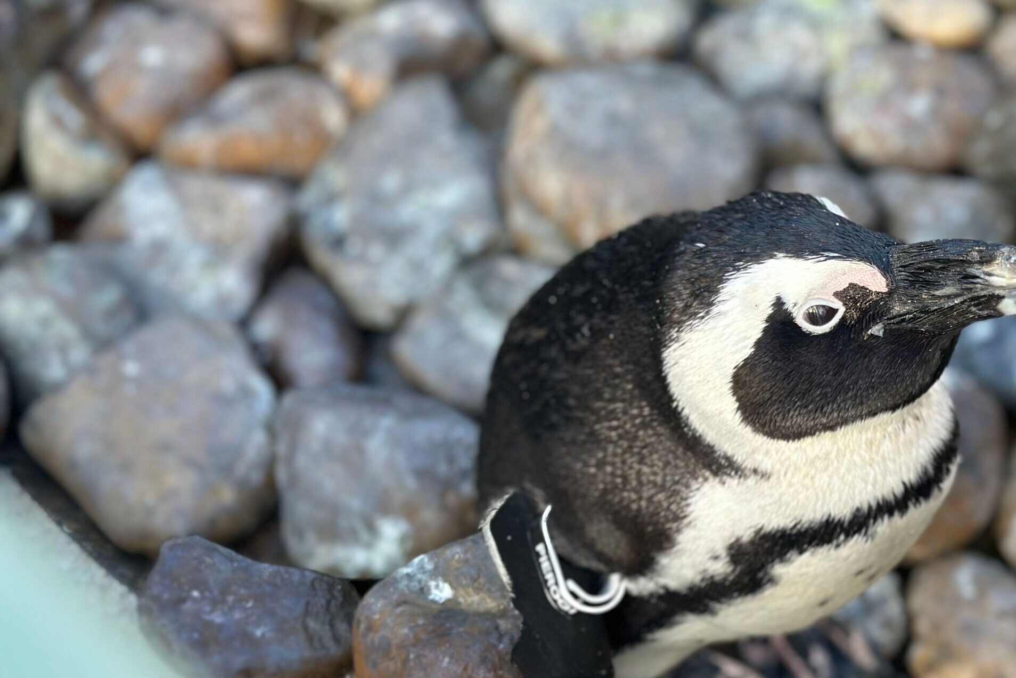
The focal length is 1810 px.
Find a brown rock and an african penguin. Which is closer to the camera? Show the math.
Brown rock: pixel (161, 435), depth ≈ 85.3 cm
African penguin: pixel (740, 412), depth ≈ 76.8 cm
Depths: 76.8 < 85.3
Closer: african penguin
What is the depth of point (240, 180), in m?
1.24
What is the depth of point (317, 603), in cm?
59.4
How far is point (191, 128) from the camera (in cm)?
123.4
